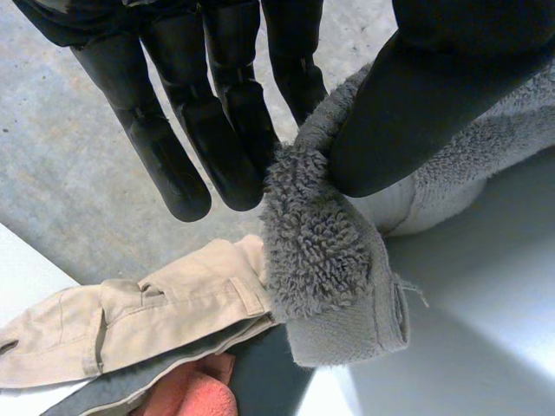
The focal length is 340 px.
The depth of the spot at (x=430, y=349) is 0.220 m.
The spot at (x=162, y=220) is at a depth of 0.626 m.
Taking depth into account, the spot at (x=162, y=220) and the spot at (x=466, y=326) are 0.532 m apart.
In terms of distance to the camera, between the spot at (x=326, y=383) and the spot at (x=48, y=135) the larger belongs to the spot at (x=48, y=135).
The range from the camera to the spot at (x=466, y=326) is 0.213 m.
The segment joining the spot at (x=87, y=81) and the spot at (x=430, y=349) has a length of 0.630 m.
